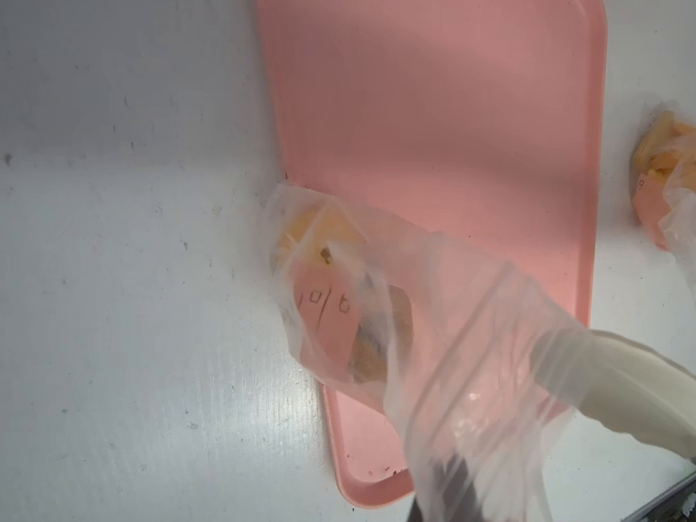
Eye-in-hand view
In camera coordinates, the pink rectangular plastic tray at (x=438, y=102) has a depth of 8.0 inches.
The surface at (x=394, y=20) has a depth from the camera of 7.4 inches.
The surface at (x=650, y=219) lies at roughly 9.8 inches from the camera.
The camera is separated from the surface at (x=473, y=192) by 8.7 inches.
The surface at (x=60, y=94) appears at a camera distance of 6.4 inches.
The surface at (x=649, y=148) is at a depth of 9.8 inches.
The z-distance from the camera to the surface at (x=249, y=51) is 6.9 inches.
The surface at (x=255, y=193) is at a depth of 7.3 inches.
